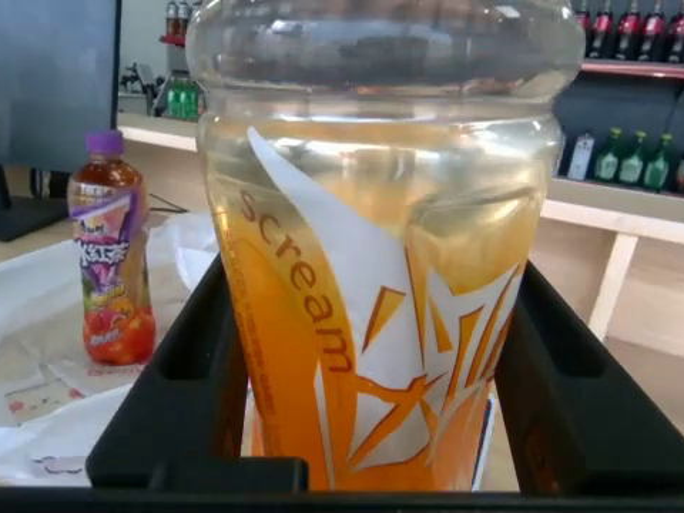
- the depth at the spot at 116,121 in cm? No need to be exact.
- 70cm.
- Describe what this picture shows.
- A gripper's dark jaws are around a clear bottle of orange drink with a white and orange label, with another drink on a covered table to the left and shelves of bottles in the background.
- Looking at this photo, what's the depth of the bottle at 113,250 in cm? No need to be exact.
- 40cm.
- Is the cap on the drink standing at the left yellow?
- No, the cap on that drink is purple.
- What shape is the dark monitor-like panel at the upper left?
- The part in view looks flat and roughly rectangular.
